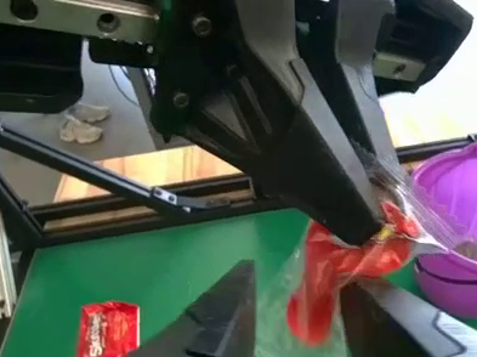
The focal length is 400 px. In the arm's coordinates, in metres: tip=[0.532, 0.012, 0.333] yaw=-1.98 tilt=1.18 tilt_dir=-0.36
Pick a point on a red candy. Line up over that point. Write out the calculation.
Red candy: pixel (340, 273)
Going straight down, the gripper lands at: (308, 283)
Offset right in the image ≈ 0.009 m
Offset up in the image ≈ -0.001 m
Image right, in the arm's axes = (cos(yaw), sin(yaw)) = (cos(-1.98), sin(-1.98)) = (-0.398, -0.917)
Image up, in the arm's axes = (-sin(yaw), cos(yaw)) = (0.917, -0.398)
Move = offset right · image right + offset up · image up = 0.009 · (-0.398, -0.917) + (-0.001) · (0.917, -0.398) = (-0.004, -0.008) m
New position = tip + move = (0.532, 0.012) + (-0.004, -0.008) = (0.528, 0.004) m
Length of the move = √((-0.004)² + (-0.008)²) = 0.009 m
Lined up already (within 0.02 m)? 0.009 < 0.02, so yes
